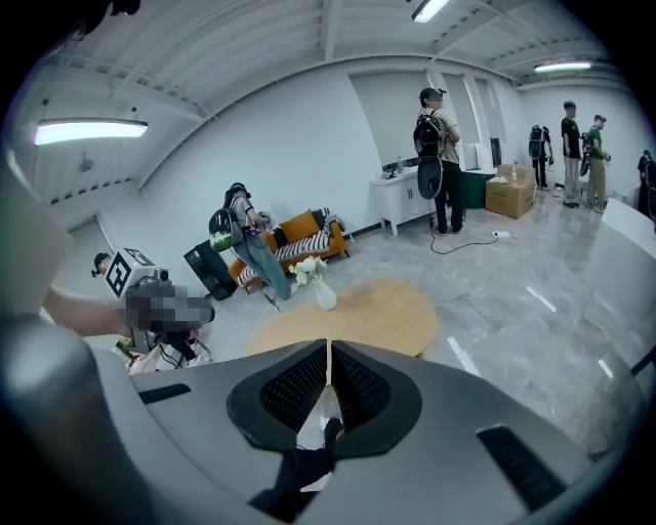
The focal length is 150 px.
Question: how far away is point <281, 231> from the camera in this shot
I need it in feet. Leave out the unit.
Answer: 7.4

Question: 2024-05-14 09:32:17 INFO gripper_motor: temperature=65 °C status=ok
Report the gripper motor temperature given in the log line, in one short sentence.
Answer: The gripper motor temperature is 65 °C.

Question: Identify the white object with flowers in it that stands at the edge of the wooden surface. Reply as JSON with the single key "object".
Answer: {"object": "vase"}

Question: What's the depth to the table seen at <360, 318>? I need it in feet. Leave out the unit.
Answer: 2.3

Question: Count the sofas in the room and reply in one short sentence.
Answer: There is one sofa.

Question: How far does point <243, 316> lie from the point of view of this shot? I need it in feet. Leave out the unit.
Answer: 5.9

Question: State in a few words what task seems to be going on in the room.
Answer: Several people using wearable or hand-held recording gear

